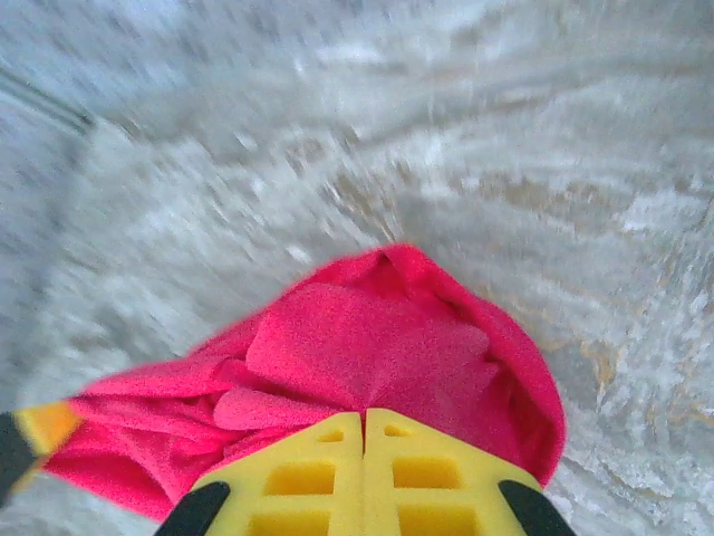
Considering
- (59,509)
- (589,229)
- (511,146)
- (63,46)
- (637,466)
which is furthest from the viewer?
(63,46)

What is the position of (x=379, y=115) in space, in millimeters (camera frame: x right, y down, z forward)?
(23, -161, 459)

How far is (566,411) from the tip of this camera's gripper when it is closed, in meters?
0.281

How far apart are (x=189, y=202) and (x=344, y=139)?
0.223 m

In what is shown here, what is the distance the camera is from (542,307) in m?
0.343

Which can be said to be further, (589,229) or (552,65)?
(552,65)

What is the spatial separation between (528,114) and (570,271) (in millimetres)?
149

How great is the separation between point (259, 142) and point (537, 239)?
1.116ft

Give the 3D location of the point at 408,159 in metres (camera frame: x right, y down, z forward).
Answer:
(0.050, -0.108, 0.431)

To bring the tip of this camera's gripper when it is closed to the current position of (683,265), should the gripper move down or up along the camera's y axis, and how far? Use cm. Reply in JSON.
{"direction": "up", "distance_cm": 3.8}

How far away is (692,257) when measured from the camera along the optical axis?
30.8 cm

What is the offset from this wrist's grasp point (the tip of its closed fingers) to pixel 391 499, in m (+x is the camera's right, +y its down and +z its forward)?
(0.003, -0.004, -0.034)

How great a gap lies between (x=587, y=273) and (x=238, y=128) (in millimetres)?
431

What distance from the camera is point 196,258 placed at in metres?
0.522

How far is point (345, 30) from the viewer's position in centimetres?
51.3

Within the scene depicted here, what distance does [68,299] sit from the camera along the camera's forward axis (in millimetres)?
612

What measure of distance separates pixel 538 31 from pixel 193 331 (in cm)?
47.0

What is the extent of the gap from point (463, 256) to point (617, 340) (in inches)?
5.25

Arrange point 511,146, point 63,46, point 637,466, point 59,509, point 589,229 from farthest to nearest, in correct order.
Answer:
point 63,46 > point 59,509 > point 511,146 > point 589,229 > point 637,466

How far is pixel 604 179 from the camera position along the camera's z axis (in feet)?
1.140

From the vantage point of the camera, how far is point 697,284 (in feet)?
0.995

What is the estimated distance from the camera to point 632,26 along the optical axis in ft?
1.210

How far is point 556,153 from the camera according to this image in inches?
14.54

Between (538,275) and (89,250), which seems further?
(89,250)

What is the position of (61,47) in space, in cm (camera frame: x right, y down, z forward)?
(-41.0, -30.5, 59.6)

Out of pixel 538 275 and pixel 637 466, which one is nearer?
pixel 637 466

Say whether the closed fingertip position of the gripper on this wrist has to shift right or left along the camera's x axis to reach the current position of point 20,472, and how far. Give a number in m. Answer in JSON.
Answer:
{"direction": "left", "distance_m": 0.219}
